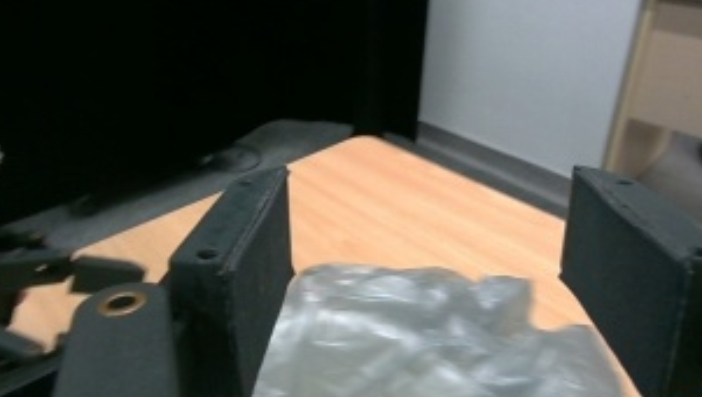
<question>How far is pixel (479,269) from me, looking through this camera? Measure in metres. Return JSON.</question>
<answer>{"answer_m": 0.444}</answer>
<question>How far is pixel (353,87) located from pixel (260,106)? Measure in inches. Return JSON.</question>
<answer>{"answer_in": 11.9}</answer>
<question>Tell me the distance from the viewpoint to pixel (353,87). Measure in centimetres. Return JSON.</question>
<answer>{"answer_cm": 159.9}</answer>
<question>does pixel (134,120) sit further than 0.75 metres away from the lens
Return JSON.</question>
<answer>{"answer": true}</answer>
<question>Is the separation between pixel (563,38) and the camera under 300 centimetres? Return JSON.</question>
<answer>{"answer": true}</answer>
